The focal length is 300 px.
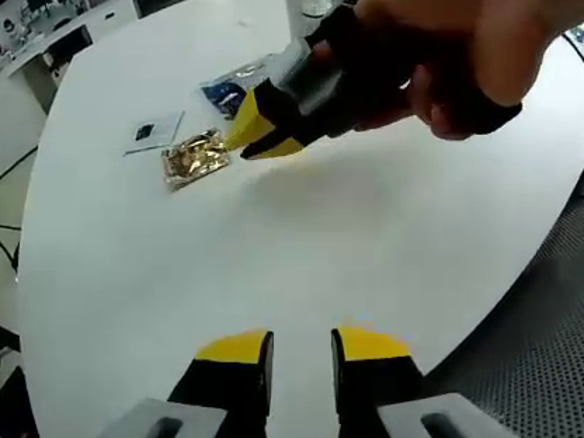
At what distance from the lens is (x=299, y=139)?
0.676 ft

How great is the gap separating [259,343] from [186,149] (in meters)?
0.233

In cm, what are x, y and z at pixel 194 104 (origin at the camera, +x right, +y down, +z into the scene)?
(-12.0, -13.7, 32.8)

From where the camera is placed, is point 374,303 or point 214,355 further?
point 374,303

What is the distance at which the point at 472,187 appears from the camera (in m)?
0.211

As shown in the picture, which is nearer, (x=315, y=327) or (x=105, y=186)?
(x=315, y=327)

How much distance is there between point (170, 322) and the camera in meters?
0.182

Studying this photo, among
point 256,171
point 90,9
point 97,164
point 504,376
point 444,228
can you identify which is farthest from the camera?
point 90,9

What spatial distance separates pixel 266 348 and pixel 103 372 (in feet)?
0.523

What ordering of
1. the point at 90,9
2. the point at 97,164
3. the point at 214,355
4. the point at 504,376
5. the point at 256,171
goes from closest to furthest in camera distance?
1. the point at 214,355
2. the point at 504,376
3. the point at 256,171
4. the point at 97,164
5. the point at 90,9

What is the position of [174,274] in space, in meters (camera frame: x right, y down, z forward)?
(-0.085, 0.042, 0.203)

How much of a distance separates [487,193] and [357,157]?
0.386ft

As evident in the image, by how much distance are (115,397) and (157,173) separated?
0.205m

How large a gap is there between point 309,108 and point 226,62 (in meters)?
0.286

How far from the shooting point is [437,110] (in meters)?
0.139

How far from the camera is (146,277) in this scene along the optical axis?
8.01 inches

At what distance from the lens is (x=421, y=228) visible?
198 millimetres

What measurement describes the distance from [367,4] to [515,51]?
0.083m

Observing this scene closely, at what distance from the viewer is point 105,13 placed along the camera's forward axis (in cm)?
142.9

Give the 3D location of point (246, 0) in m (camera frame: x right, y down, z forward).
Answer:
(-0.127, -0.578, 0.628)

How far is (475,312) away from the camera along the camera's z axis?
0.515 ft

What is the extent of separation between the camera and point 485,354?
141 mm

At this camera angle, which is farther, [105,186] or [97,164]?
[97,164]
